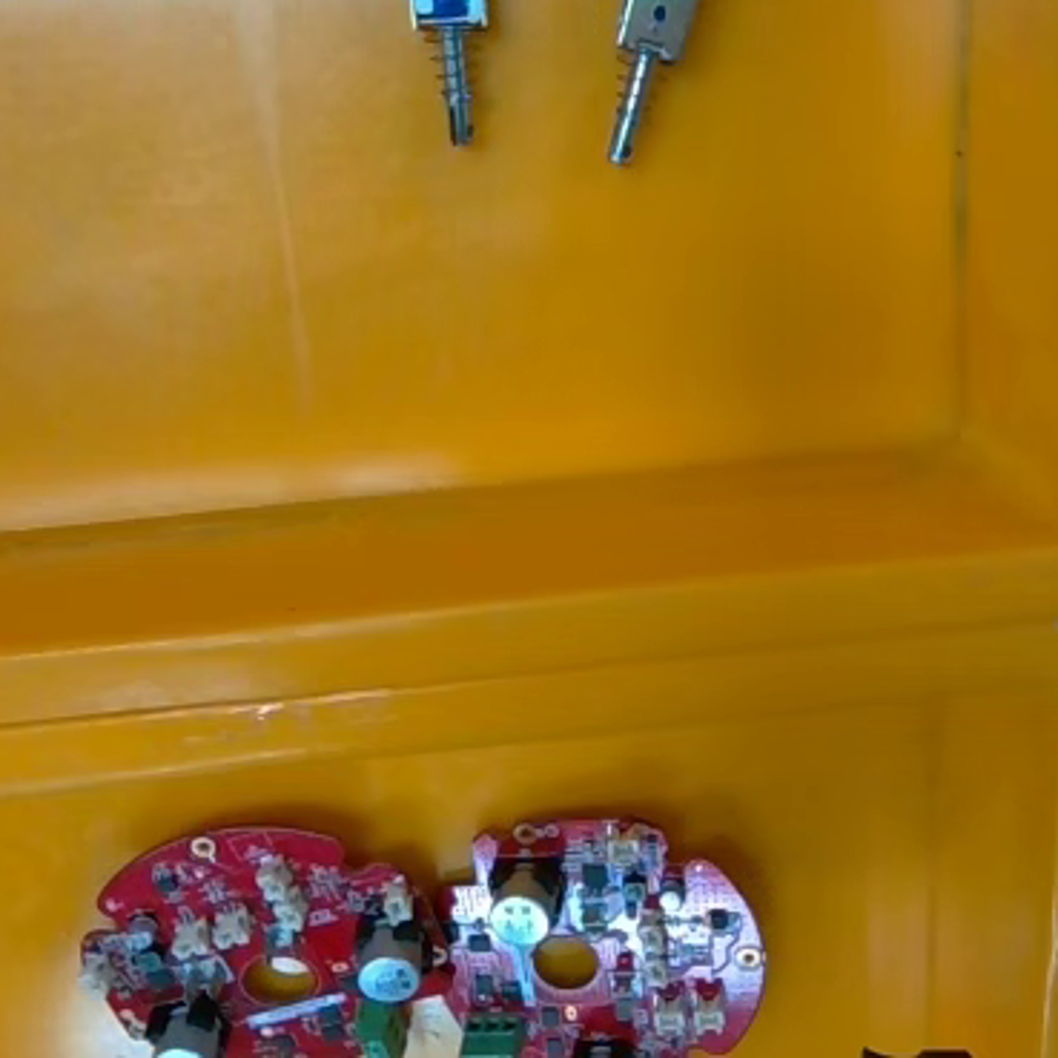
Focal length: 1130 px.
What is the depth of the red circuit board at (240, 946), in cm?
29.1
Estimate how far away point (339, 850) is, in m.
0.284
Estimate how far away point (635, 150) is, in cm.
24.7
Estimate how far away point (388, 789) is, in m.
0.294
